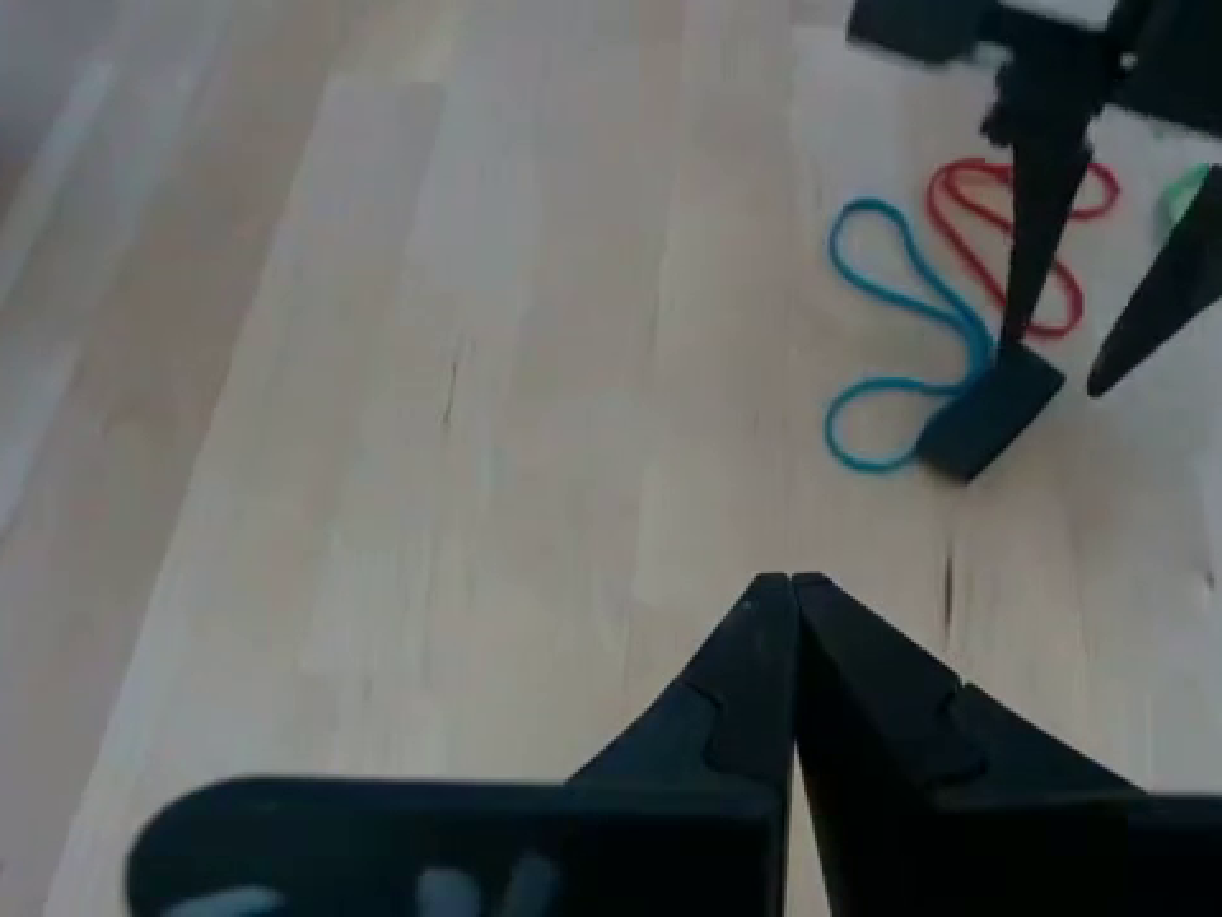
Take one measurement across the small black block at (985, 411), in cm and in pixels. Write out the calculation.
True size ≈ 2.2 cm
Edges: (966, 392), (1013, 439)
Size in pixels = √((1013 - 966)² + (439 - 392)²) = 66 px
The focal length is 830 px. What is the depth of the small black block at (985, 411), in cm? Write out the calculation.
Depth = focal length × true size / size in pixels = 830 × 2.2 / 66 = 27.7 cm
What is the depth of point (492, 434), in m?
0.269
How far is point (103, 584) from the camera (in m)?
0.240
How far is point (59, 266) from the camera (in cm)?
28.3
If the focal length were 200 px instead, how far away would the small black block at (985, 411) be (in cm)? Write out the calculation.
Depth = focal length × true size / size in pixels = 200 × 2.2 / 66 = 6.7 cm
